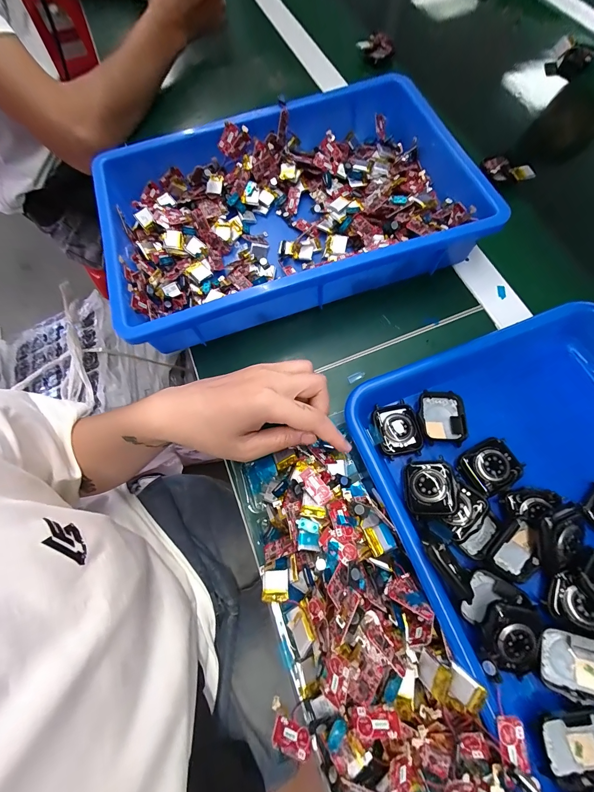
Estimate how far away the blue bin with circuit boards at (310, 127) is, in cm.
33.6
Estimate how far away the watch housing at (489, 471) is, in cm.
24.4
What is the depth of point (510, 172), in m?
0.374
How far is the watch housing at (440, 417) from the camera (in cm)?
26.3
